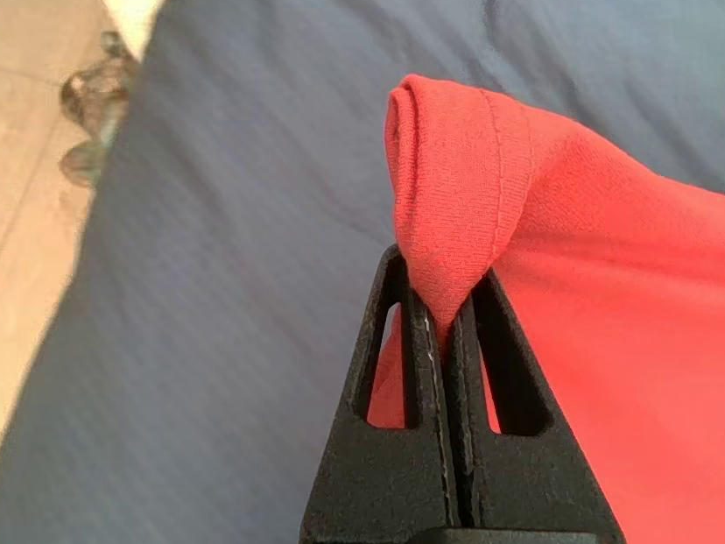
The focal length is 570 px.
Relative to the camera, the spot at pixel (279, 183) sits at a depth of 278 mm.
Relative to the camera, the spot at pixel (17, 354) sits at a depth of 748 mm.
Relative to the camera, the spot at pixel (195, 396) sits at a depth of 244 mm.
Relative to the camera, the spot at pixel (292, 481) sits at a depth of 240 mm.
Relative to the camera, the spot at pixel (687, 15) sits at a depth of 381 mm.
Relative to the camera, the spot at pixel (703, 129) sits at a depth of 351 mm.
